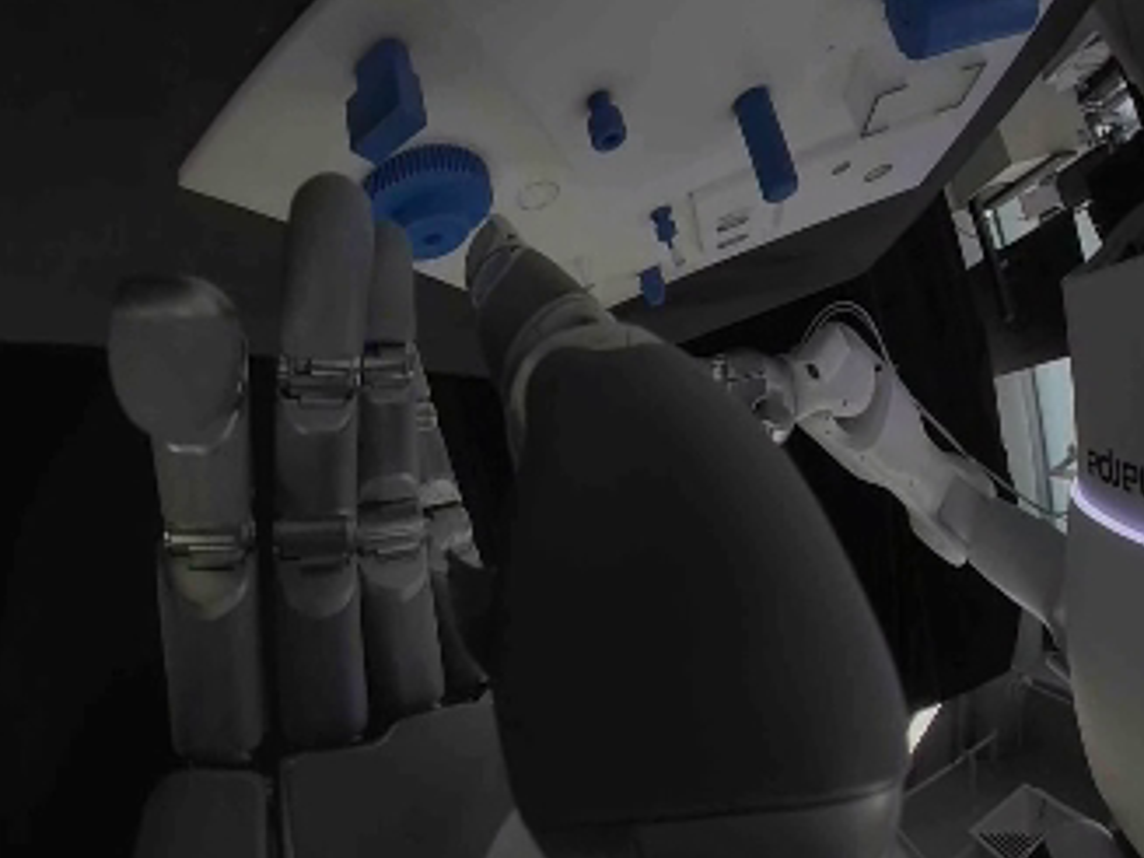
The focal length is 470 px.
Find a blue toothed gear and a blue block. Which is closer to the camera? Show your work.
Blue toothed gear: pixel (442, 194), depth ≈ 18.4 cm
Blue block: pixel (383, 110), depth ≈ 12.1 cm
Depths: 12.1 < 18.4
Closer to the camera: blue block
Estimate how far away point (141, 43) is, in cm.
9.3
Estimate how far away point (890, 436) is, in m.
0.486
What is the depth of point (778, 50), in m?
0.144
